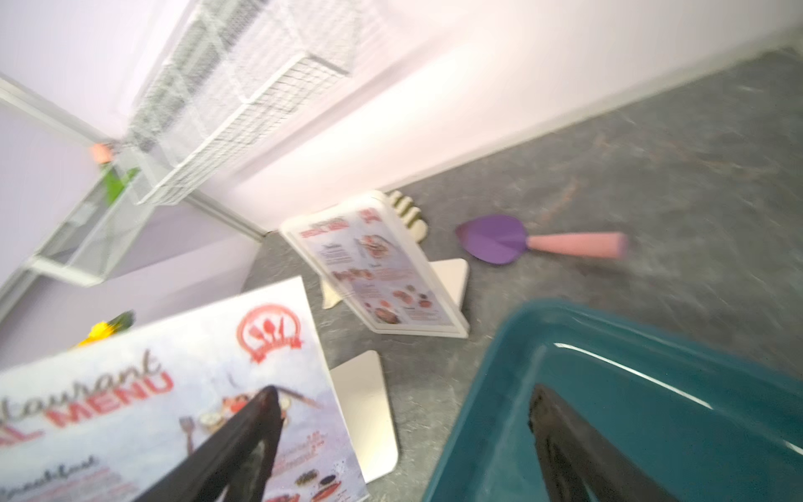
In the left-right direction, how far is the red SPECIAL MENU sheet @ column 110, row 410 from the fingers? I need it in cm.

13 centimetres left, more or less.

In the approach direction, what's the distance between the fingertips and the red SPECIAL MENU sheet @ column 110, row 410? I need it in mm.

Close to 19 millimetres.

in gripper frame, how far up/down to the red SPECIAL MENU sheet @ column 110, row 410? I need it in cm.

You'd move 3 centimetres down.

